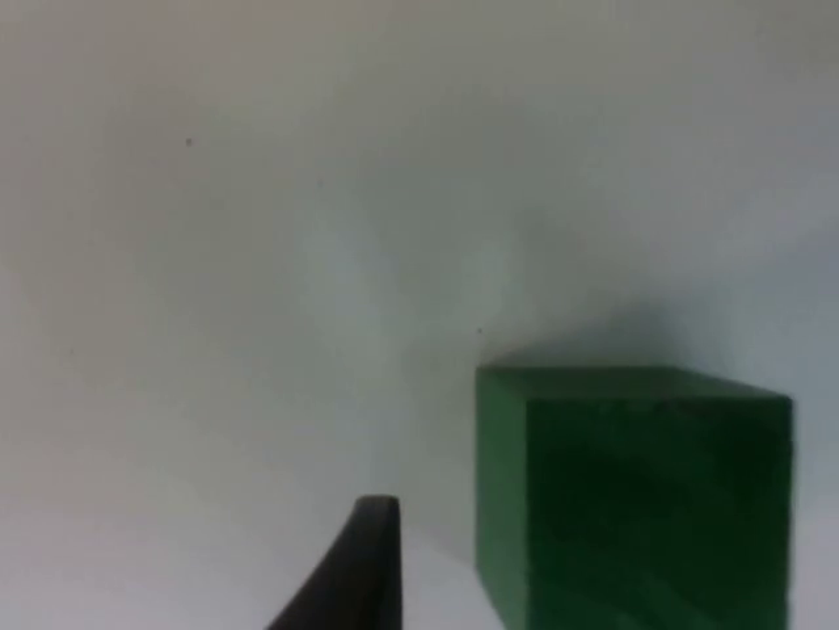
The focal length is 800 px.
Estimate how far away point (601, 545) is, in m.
0.141
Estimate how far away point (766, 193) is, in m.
0.193
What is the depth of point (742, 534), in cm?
14.3
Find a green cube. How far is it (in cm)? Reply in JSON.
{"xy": [636, 494], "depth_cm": 14.1}
